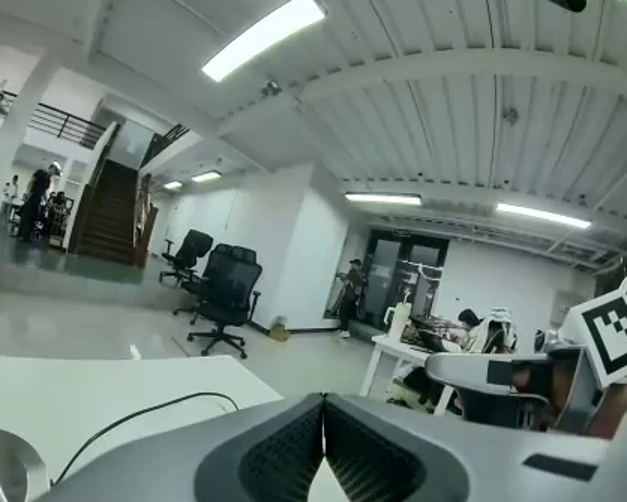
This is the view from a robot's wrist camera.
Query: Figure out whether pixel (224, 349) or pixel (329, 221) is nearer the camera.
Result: pixel (224, 349)
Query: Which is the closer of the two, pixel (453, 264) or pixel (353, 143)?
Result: pixel (353, 143)
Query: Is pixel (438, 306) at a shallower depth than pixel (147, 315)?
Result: nope
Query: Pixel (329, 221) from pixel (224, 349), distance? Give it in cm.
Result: 276
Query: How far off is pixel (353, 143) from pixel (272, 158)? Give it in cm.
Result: 155
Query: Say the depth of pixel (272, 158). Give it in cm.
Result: 385
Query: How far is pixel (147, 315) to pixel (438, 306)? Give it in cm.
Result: 484
